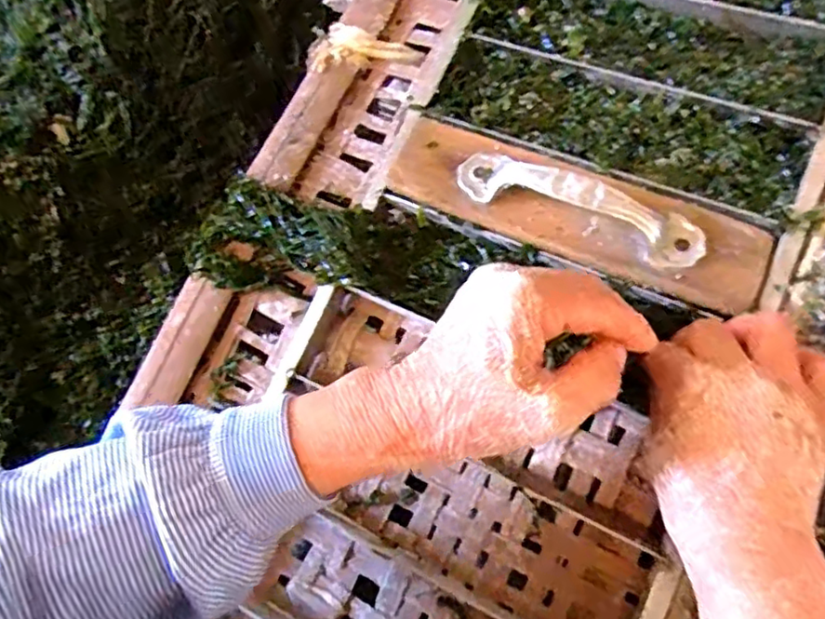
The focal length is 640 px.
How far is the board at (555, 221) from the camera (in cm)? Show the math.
Endpoints: (400, 150), (763, 279)
Actual size ≈ 22.0 cm
Size in the image = sqrt((763 - 400)^2 + (279 - 150)^2) = 385 px
Distance from the camera = focal length * actual size / size in the image = 640 * 22.0 / 385 = 36.6 cm
